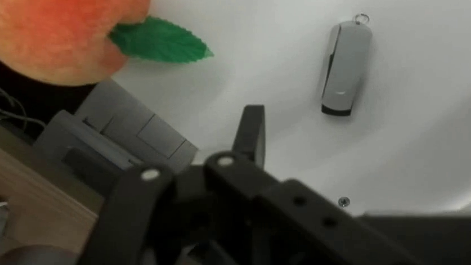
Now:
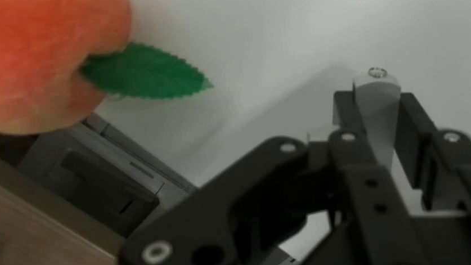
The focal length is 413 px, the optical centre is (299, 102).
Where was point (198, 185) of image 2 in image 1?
[199, 147]
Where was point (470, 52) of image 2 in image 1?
[422, 31]
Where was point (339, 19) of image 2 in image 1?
[316, 2]
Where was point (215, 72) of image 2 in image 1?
[216, 43]
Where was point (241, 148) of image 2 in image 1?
[236, 113]
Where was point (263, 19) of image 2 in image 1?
[254, 2]
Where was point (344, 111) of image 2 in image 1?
moved
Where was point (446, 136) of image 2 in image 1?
on the gripper
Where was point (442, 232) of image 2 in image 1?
on the gripper
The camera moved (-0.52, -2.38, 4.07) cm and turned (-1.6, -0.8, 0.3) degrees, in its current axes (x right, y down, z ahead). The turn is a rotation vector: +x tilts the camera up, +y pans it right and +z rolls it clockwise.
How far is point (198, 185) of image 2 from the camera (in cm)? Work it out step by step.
Match in image 1: (199, 147)
Lens distortion: small
With the camera's turn undone = (199, 147) rotated by (1.6, 0.8, -0.3) degrees = (206, 136)
Shift in y = 136 − 185 = -49 px
Pixels from centre = 136 − 102 = 34 px
Depth = (focal length × move down − pixels from centre × move ahead) ÷ shift = (413 × (-2.38) − 34 × 4.07) ÷ (-49) = (-982.94 − 138.38) ÷ (-49) = -1121.32 ÷ (-49) = 22.9 cm
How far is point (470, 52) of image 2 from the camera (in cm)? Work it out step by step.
Match in image 1: (422, 31)
Lens distortion: small
With the camera's turn undone = (422, 31) rotated by (1.6, 0.8, -0.3) degrees = (429, 18)
Shift in x = 429 − 470 = -41 px
Pixels from centre = 429 − 299 = 130 px
Depth = (focal length × move right − pixels from centre × move ahead) ÷ shift = (413 × (-0.52) − 130 × 4.07) ÷ (-41) = (-214.76 − 529.1) ÷ (-41) = -743.86 ÷ (-41) = 18.1 cm
